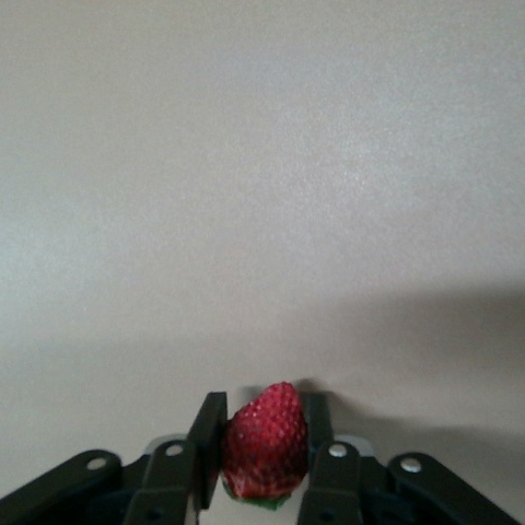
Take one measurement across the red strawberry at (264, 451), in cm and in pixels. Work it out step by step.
Real size ≈ 3.4 cm
Opposite edges: (264, 391), (264, 498)
Size in pixels = 498 - 391 = 107 px
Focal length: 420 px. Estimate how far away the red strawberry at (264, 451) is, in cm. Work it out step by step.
Distance from the camera = focal length · real size / size in pixels = 420 · 3.4 / 107 = 13.3 cm
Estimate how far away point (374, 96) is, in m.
0.151
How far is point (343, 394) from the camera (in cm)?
16.0
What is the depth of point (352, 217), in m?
0.156
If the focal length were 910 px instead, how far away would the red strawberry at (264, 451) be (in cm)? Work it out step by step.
Distance from the camera = focal length · real size / size in pixels = 910 · 3.4 / 107 = 28.9 cm
